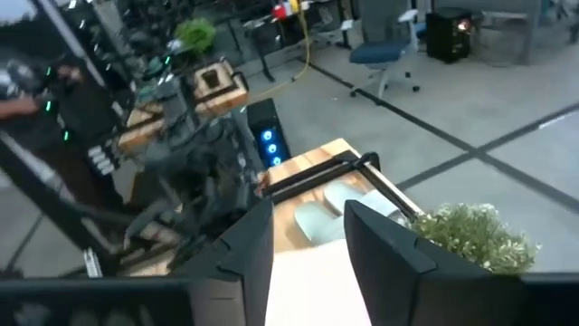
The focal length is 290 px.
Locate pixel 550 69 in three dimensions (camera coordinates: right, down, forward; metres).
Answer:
(2.315, -0.810, 2.567)

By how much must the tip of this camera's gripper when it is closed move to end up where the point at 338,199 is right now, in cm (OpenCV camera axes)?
(11.4, 7.5, 61.4)

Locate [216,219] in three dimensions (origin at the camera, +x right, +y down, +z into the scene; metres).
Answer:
(-0.077, 0.063, 0.318)

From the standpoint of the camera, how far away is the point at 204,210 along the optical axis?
1.068ft

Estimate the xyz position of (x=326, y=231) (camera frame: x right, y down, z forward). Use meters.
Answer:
(0.081, 0.150, 0.631)

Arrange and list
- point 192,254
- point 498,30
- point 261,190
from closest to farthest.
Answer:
point 192,254 < point 261,190 < point 498,30

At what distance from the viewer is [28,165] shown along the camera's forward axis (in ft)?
1.980

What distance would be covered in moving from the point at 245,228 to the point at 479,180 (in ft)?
6.874

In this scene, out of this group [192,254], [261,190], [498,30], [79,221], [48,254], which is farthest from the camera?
[498,30]

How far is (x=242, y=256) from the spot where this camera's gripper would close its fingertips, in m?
0.050

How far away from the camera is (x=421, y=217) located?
16.58 inches

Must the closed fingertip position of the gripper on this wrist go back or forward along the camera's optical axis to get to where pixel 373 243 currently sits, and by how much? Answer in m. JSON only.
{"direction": "back", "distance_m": 0.028}

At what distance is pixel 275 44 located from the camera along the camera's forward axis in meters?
4.798

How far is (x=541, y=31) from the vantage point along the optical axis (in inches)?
109.56

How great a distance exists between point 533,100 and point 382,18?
1491 millimetres

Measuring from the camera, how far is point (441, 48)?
10.713 feet

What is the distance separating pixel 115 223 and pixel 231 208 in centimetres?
55.3

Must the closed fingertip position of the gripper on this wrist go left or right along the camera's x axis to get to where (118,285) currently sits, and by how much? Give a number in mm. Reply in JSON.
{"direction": "left", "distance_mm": 30}

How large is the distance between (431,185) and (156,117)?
177.7cm

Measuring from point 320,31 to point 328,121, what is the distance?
2.670 m

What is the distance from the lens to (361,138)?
2.552m

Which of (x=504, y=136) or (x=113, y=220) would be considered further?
(x=504, y=136)

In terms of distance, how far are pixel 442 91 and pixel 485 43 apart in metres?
1.031

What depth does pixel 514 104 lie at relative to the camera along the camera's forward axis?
91.22 inches

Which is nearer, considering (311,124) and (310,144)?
(310,144)

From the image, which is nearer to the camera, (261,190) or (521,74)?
(261,190)

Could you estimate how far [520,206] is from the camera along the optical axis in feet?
5.170
